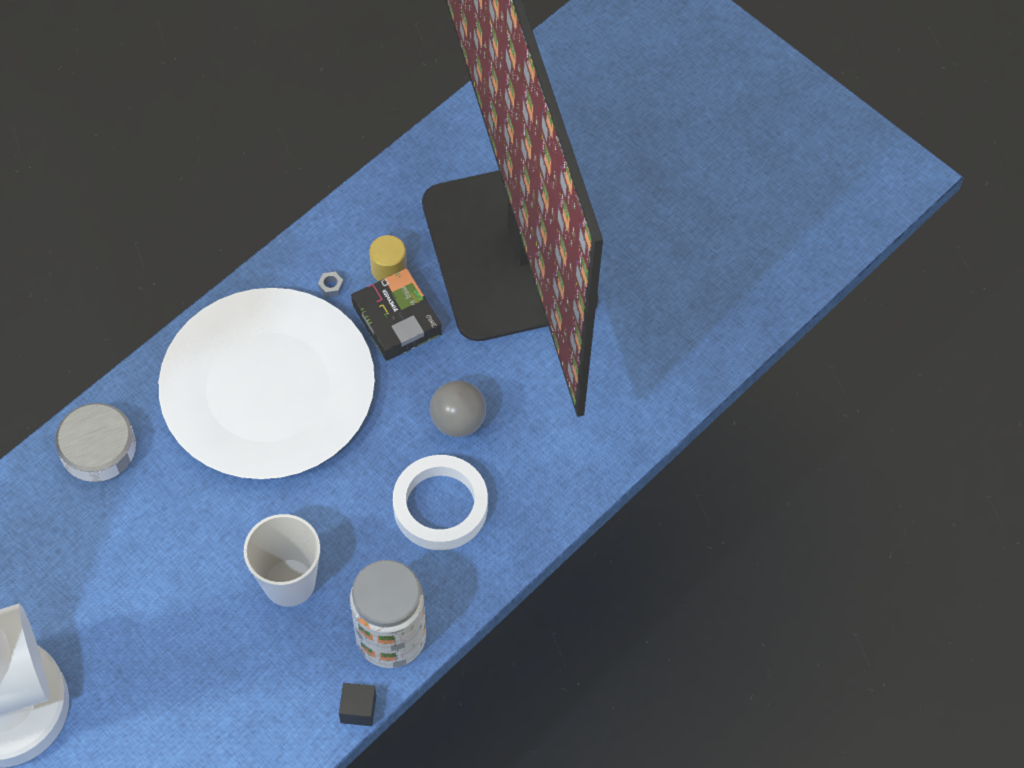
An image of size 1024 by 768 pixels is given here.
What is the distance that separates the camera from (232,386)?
2.246m

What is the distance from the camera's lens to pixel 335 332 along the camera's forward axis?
2271 mm

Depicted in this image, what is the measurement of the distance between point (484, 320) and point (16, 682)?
0.684 m

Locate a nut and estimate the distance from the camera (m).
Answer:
[327,279], 2.310 m

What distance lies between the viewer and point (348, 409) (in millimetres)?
2225

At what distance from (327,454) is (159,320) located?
88.1cm

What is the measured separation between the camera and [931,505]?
2870 mm

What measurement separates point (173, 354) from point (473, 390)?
352 mm

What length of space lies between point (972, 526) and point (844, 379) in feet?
0.959

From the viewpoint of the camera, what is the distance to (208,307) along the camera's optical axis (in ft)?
7.473

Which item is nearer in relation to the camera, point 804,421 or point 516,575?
point 516,575

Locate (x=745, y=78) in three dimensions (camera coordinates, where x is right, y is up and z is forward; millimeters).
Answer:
(292, 382, 2461)

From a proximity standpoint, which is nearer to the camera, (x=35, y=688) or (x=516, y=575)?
(x=35, y=688)

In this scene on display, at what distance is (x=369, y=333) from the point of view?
2283 mm

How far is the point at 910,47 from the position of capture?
3.251 m

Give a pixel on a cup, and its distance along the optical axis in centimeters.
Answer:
(283,558), 214.5 centimeters

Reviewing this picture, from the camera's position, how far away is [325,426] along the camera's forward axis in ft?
7.280

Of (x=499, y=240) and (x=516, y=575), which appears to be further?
(x=499, y=240)

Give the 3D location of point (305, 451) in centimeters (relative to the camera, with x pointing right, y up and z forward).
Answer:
(-23.1, -7.6, 220.1)
